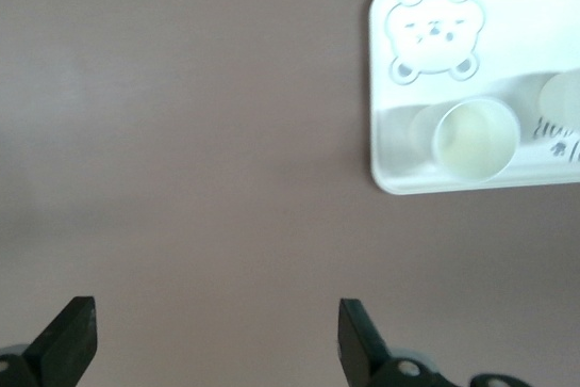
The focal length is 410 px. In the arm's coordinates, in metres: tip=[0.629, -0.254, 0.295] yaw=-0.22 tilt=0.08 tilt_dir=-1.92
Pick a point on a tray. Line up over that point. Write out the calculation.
Tray: at (399, 172)
Spot straight below the gripper: (236, 176)
Error right in the picture ~ 0.180 m
Error up in the picture ~ 0.002 m
Picture right, in the arm's axes = (cos(yaw), sin(yaw)) = (cos(-0.22), sin(-0.22)) = (0.976, -0.218)
Picture up, in the arm's axes = (-sin(yaw), cos(yaw)) = (0.218, 0.976)
Move = error right * picture right + error up * picture up = 0.180 * (0.976, -0.218) + 0.002 * (0.218, 0.976) = (0.176, -0.037) m
New position = tip + move = (0.629, -0.254) + (0.176, -0.037) = (0.805, -0.291) m
Length of the move = sqrt(0.176**2 + (-0.037)**2) = 0.180 m
Lined up to begin with (within 0.02 m)? 0.180 >= 0.02, so no
